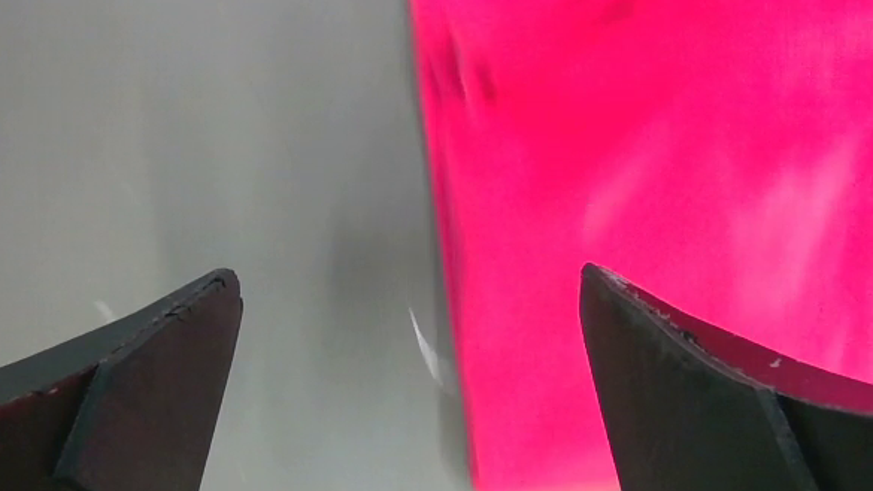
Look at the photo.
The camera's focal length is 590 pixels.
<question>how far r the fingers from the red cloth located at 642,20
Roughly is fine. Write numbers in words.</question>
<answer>One hundred forty-five millimetres.</answer>
